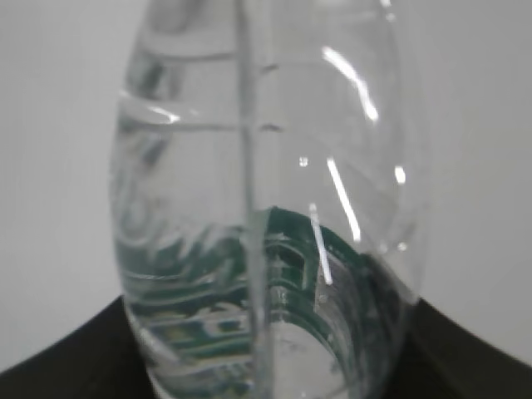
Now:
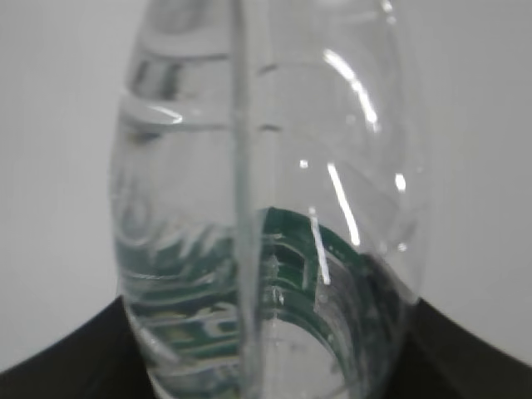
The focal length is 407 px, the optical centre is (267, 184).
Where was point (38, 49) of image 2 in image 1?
[41, 55]
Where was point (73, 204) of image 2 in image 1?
[79, 208]
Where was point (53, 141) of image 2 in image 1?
[58, 147]
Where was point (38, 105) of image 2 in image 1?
[42, 111]
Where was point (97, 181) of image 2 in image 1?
[102, 185]
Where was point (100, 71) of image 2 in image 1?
[102, 75]
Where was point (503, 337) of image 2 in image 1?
[512, 333]
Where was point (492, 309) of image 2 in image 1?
[501, 305]
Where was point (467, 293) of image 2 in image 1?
[475, 289]
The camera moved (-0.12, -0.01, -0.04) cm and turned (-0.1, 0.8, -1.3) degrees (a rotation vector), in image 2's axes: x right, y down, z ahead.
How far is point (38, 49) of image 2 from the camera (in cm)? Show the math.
Match in image 1: (41, 55)
Lens distortion: small
With the camera's turn undone = (41, 55) rotated by (0.1, -0.8, 1.3) degrees = (36, 48)
Shift in x = 36 - 38 = -2 px, too small to triangulate
Depth ≈ 33.0 cm
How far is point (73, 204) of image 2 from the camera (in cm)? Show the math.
Match in image 1: (79, 208)
Lens distortion: small
With the camera's turn undone = (79, 208) rotated by (0.1, -0.8, 1.3) degrees = (72, 203)
Shift in x = 72 - 73 = -1 px, too small to triangulate
Depth ≈ 35.8 cm
